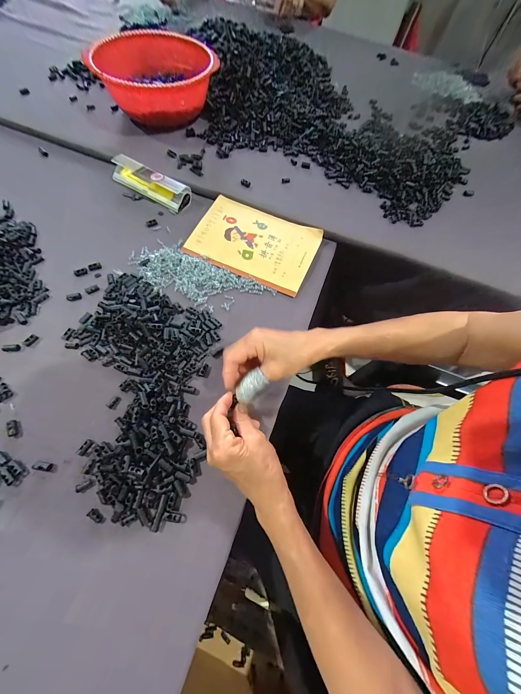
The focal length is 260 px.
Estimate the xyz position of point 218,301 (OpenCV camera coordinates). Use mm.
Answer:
(-66, -72, 406)

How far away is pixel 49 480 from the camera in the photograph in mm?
297

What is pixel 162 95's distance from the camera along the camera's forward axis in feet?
1.521

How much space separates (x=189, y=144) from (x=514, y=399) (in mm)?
668

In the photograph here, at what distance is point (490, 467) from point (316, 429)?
0.901 ft

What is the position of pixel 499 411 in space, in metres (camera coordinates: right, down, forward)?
(0.190, 0.051, 0.204)

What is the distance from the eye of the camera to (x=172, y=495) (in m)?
0.291

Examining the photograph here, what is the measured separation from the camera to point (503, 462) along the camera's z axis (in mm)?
188

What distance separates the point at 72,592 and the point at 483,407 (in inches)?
18.58

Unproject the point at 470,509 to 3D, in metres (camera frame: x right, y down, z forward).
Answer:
(0.149, 0.115, 0.182)

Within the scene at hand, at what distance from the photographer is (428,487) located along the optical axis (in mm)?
222

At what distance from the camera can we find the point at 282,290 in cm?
42.0

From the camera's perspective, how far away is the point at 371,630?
0.223 m

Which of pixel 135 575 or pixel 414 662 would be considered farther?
pixel 135 575

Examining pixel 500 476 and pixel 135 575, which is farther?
pixel 135 575

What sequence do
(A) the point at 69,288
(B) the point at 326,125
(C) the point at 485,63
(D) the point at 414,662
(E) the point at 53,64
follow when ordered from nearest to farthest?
(D) the point at 414,662
(A) the point at 69,288
(B) the point at 326,125
(E) the point at 53,64
(C) the point at 485,63

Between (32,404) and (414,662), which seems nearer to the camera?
(414,662)

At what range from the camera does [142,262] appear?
424 millimetres

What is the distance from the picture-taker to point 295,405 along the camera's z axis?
47.6 cm

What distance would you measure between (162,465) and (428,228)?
0.703 metres

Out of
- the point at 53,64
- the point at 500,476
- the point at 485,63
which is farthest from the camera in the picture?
the point at 485,63

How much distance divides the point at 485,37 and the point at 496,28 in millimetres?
67

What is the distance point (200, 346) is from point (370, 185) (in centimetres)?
47.0
